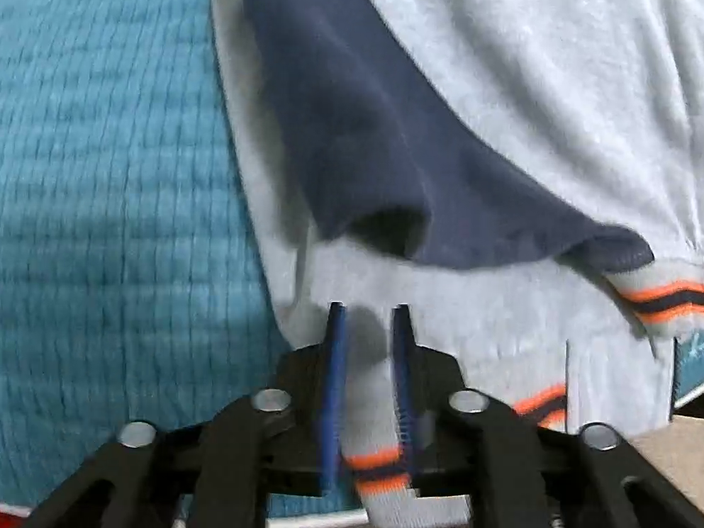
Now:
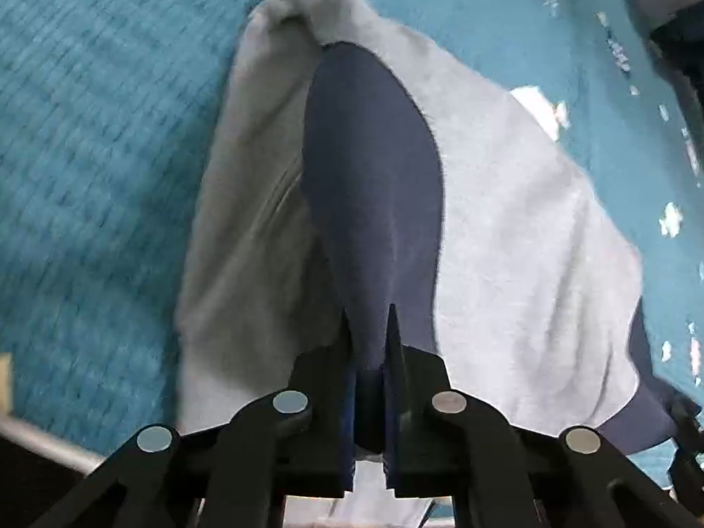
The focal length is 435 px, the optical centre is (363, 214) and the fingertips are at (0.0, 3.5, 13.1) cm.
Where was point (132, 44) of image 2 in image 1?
[96, 89]
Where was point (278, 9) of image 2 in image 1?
out of view
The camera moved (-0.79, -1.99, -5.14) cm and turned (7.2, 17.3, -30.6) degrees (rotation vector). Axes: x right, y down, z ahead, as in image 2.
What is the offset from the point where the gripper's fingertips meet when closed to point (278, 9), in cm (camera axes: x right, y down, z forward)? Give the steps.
Same point in image 1: out of view, so can't triangulate
Estimated depth ≈ 24.2 cm
Right of the camera ≈ -5.2 cm
Down from the camera ≈ -12.6 cm
From the fingertips = (right, down, depth) − fingertips = (-5.2, -12.6, 24.2) − (0.0, 3.5, 13.1) = (-5.2, -16.1, 11.1) cm
If I closed now, would that point be between the fingertips? no
